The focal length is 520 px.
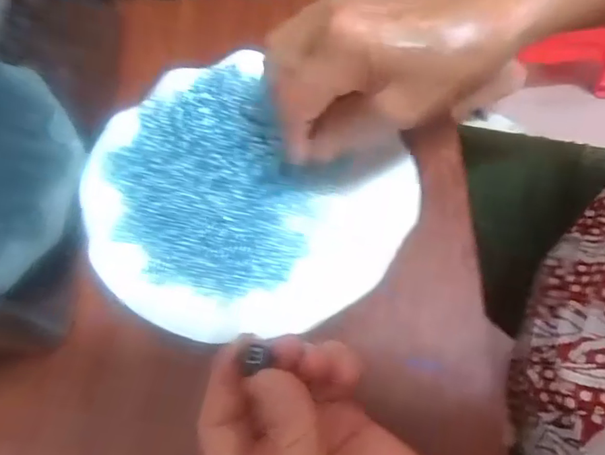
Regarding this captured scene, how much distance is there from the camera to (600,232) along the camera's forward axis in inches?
12.76

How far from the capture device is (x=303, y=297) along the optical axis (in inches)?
11.03

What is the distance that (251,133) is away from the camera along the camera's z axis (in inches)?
12.21

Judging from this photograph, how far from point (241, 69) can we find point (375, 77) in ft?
0.46

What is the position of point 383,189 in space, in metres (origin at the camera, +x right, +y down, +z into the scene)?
(0.047, -0.022, 0.299)

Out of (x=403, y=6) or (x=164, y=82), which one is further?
(x=164, y=82)

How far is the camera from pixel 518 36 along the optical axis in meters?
0.23

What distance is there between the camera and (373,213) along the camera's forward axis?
0.972 ft

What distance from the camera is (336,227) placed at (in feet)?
0.98

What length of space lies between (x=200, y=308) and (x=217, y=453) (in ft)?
0.27

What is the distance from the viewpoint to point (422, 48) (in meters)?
0.22

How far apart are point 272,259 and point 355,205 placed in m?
0.06

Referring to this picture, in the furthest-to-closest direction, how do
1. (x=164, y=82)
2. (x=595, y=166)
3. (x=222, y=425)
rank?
(x=595, y=166) → (x=164, y=82) → (x=222, y=425)

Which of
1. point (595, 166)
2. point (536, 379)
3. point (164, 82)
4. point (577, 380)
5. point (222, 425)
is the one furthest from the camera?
point (595, 166)

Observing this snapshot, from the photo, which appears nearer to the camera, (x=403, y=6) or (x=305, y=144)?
(x=403, y=6)

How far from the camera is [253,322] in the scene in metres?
0.27

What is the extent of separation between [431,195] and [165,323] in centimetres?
16.8

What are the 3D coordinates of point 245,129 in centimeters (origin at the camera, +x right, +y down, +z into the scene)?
(-3.4, -5.8, 31.1)

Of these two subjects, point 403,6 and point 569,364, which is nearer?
point 403,6

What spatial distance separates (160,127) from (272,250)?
100mm

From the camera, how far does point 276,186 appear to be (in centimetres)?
30.8

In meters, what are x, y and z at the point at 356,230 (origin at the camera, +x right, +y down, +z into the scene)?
(0.031, 0.002, 0.296)

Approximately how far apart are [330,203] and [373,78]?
96mm
